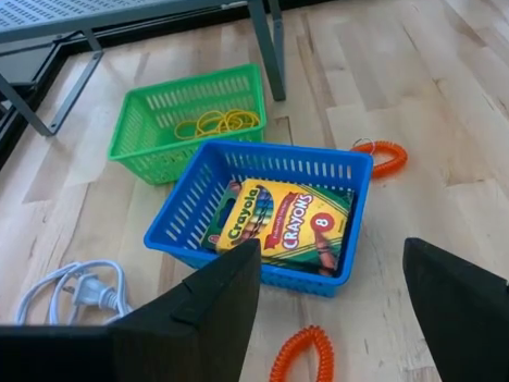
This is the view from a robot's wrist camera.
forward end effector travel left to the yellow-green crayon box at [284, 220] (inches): 6.1
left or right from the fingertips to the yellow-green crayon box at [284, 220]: left
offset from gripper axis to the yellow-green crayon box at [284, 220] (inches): 1.0 left and 2.4 down
